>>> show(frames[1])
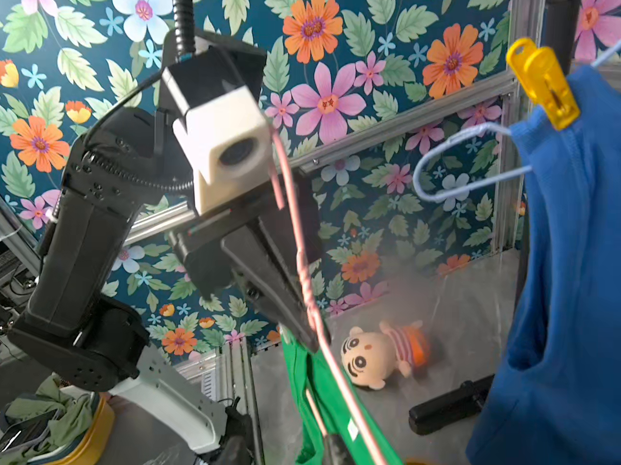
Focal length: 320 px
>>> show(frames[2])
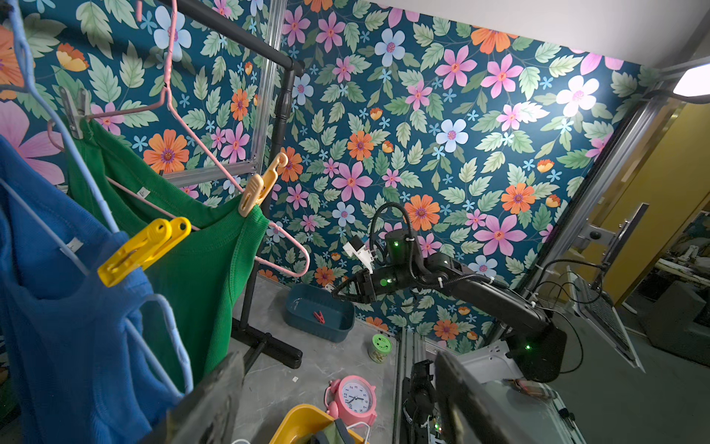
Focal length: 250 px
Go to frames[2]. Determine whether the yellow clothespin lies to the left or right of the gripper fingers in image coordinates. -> left
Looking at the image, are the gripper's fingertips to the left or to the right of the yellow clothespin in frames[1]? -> left
